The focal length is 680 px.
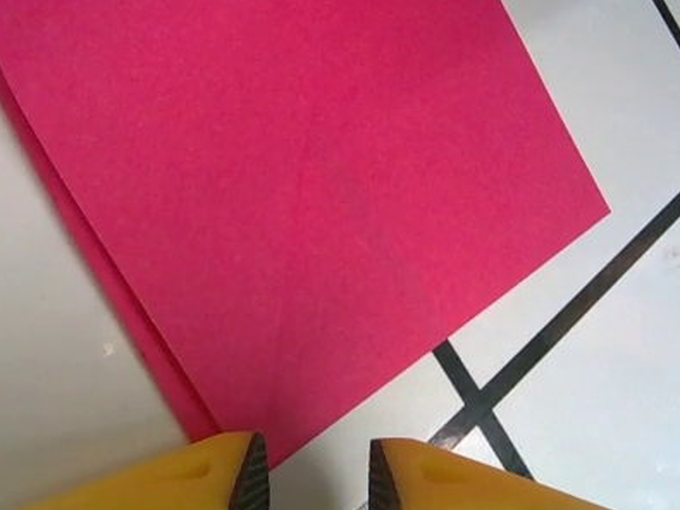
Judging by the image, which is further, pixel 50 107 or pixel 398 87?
pixel 398 87

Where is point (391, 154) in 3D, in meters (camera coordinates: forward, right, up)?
(0.116, 0.009, 0.017)

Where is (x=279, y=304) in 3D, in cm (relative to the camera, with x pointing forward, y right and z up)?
(10.2, -0.9, -0.7)

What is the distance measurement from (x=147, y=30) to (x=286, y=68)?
0.023m

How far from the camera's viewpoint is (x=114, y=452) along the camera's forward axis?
8.9 cm

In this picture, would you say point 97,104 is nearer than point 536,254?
Yes

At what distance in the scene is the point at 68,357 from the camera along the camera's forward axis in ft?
0.288

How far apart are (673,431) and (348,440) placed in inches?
2.81

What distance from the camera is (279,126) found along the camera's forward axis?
107 millimetres

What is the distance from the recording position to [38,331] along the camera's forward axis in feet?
0.284

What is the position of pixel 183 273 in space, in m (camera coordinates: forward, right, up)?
(0.096, -0.022, -0.003)

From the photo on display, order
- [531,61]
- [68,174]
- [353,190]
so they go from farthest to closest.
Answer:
[531,61] → [353,190] → [68,174]

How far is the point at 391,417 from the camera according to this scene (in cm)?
10.8

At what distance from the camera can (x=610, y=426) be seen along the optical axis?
12.9 cm

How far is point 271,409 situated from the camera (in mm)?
99

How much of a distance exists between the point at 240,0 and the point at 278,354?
56 millimetres

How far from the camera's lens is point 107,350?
9.0 cm

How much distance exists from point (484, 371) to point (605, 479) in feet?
0.106

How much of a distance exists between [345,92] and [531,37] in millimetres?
47

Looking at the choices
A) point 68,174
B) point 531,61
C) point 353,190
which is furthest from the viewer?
point 531,61

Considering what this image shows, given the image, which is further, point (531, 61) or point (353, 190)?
point (531, 61)

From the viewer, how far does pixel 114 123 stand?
0.094 metres
